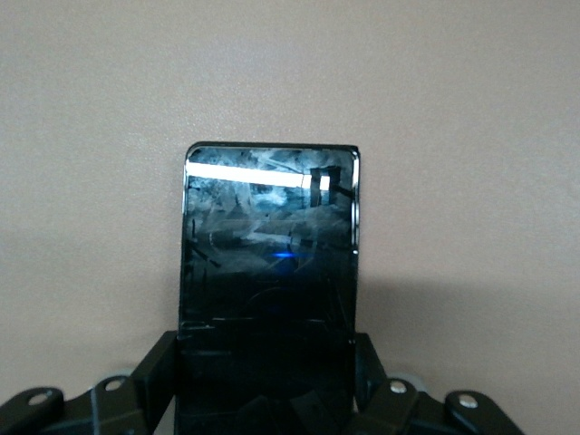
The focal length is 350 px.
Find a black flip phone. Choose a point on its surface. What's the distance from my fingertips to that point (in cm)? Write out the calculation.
Where the fingertips would meet: pixel (269, 346), depth ≈ 16.4 cm
Black flip phone: pixel (270, 245), depth ≈ 13.8 cm
Forward = object depth - fingertip depth = 13.8 - 16.4 = -2.6 cm
Right of the fingertips ≈ 0.2 cm
Down from the fingertips ≈ -4.9 cm
Distance = sqrt(forward^2 + right^2 + down^2) = sqrt((-2.6)^2 + 0.2^2 + (-4.9)^2) = 5.6 cm
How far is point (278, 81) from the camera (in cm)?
15.5
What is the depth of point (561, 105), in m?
0.154
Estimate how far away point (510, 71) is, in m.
0.155
